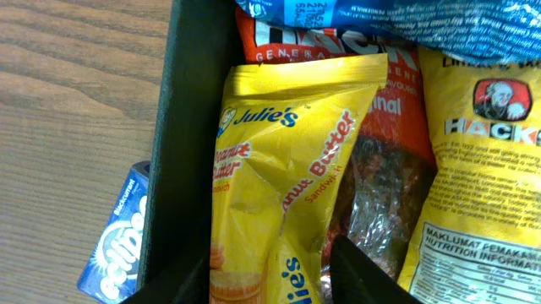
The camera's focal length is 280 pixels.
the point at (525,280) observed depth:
86mm.
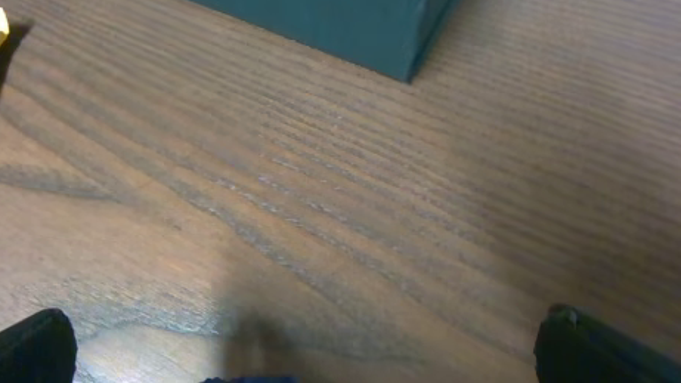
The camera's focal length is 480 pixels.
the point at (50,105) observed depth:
181mm.
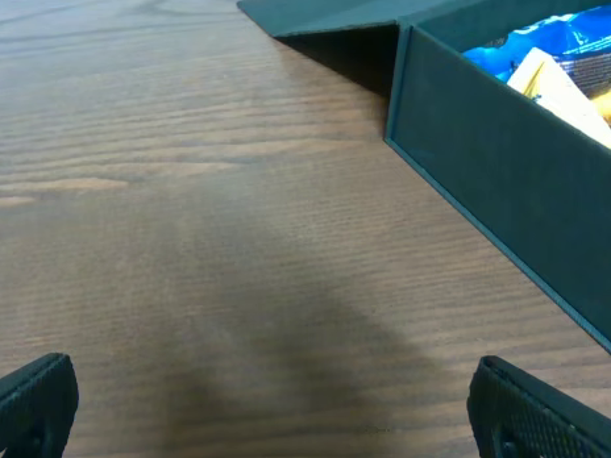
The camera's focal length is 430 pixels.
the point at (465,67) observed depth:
217mm.
